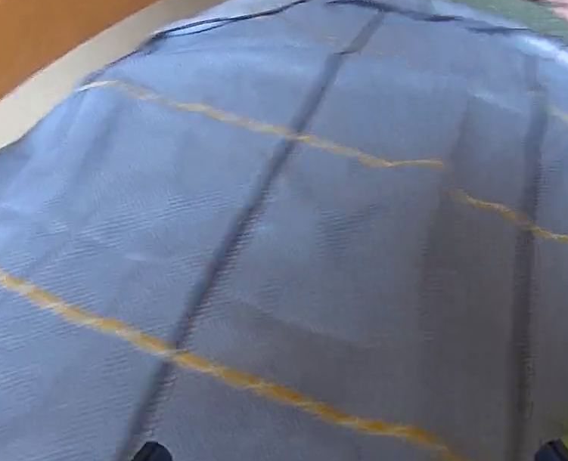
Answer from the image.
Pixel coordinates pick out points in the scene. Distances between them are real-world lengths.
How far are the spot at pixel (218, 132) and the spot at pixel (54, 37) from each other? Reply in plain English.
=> It comes to 14.6 cm.
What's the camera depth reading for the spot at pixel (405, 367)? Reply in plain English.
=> About 19.3 cm.
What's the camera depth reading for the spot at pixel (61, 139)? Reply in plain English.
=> Roughly 28.1 cm.
